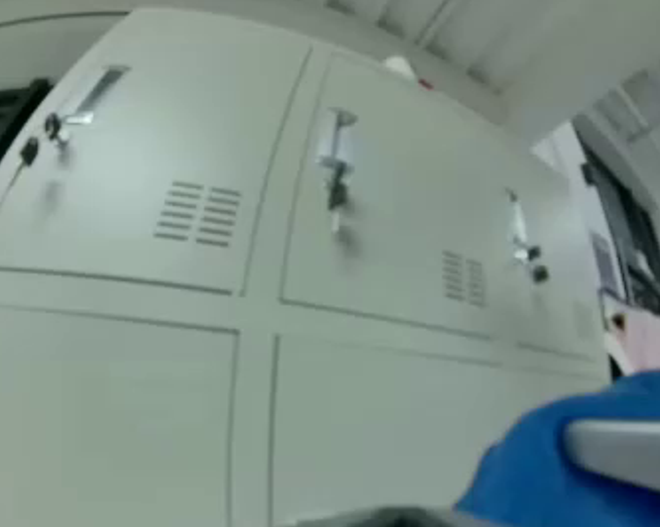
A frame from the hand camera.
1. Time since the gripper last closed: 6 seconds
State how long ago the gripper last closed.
The gripper last closed 6 seconds ago.
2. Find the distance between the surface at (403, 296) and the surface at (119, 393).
262 mm
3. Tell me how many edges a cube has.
A cube has 12 edges.
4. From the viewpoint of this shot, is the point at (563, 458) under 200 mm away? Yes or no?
yes
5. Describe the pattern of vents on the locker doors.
Each set of vents is two side-by-side columns of short horizontal slots.
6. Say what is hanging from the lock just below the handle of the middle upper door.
a key
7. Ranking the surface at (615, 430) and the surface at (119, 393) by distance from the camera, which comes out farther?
the surface at (119, 393)
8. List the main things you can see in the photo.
There are pale metal lockers with handles, locks and keys, a white ceiling with beams, and a blue object with a grey part at the lower right.
